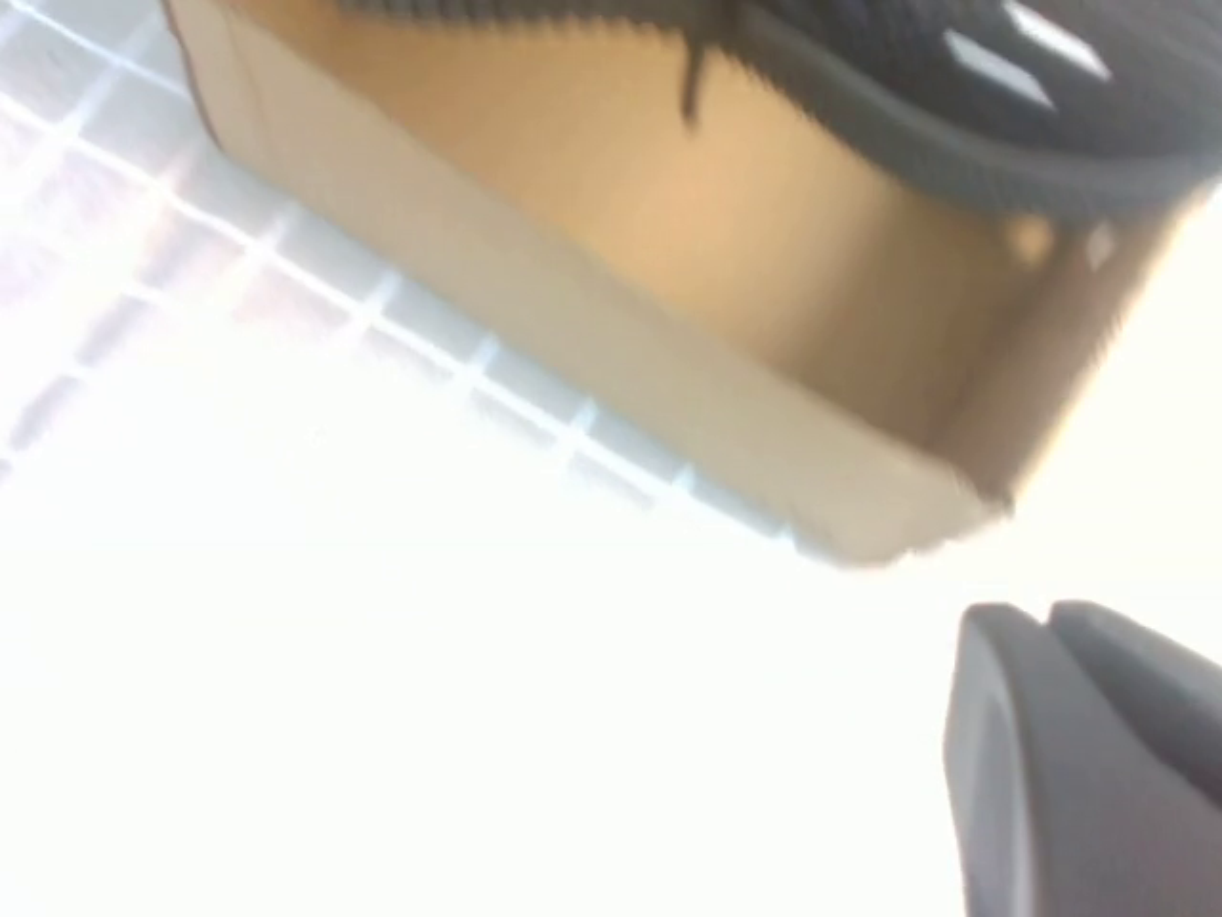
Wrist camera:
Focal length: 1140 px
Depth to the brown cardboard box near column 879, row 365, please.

Roughly 47.7cm from the viewpoint.

